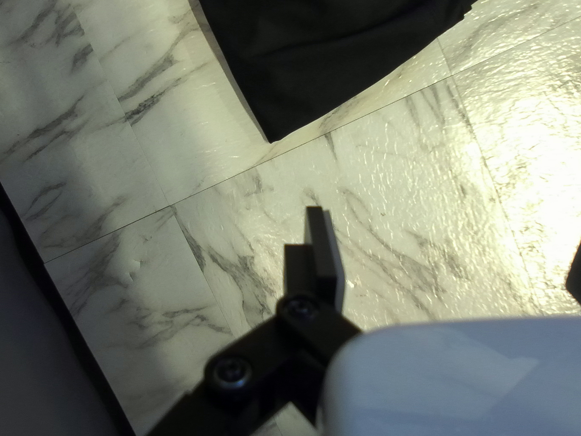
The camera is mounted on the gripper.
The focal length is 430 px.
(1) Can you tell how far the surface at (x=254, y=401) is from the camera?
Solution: approximately 9.5 cm
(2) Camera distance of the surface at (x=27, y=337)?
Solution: approximately 43.8 cm
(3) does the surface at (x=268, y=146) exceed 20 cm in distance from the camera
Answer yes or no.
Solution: yes
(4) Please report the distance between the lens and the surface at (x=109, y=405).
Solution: approximately 48.7 cm
